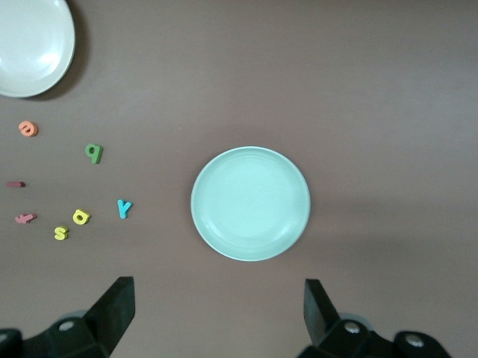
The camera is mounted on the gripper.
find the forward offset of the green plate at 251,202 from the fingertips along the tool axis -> 13.5 inches from the fingertips.
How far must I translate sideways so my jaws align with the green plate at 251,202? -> 1.3 inches to the right, approximately.
